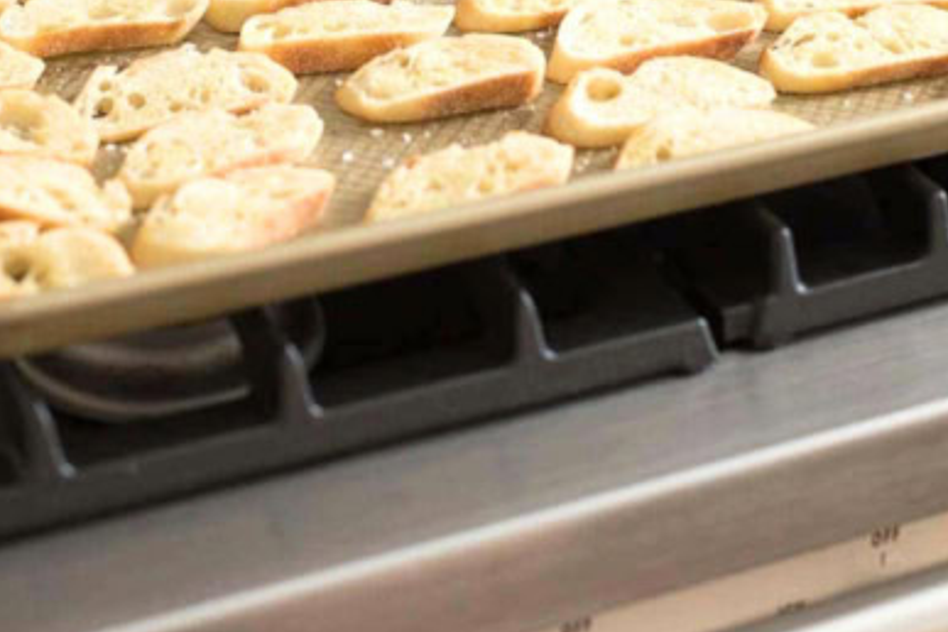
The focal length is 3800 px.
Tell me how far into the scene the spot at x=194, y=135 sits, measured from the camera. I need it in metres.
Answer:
About 1.293 m.
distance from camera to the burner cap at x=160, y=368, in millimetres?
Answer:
About 1250 mm.
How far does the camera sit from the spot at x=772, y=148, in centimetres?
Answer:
About 123.9 cm.
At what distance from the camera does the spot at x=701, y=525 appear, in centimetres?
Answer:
About 120.8 cm.
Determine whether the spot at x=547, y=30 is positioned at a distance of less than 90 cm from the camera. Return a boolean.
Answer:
False
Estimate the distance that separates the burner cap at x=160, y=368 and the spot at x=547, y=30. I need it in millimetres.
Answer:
About 221 mm.
